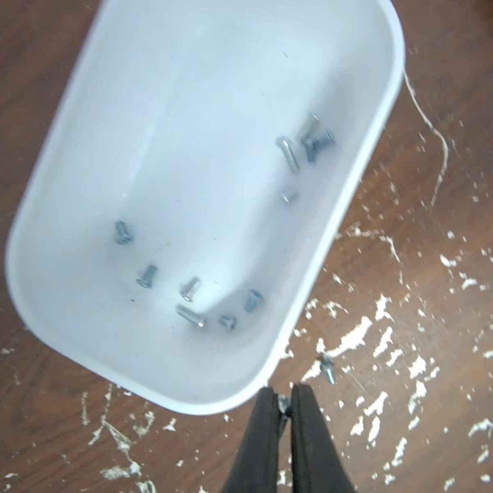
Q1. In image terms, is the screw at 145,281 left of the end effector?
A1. Yes

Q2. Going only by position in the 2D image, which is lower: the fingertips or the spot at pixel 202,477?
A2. The spot at pixel 202,477

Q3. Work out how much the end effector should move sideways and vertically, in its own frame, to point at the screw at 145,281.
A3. Left by 10.2 cm; down by 3.2 cm

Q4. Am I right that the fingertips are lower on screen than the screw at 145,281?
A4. Yes

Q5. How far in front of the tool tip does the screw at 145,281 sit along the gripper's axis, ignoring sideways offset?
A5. 11.4 cm

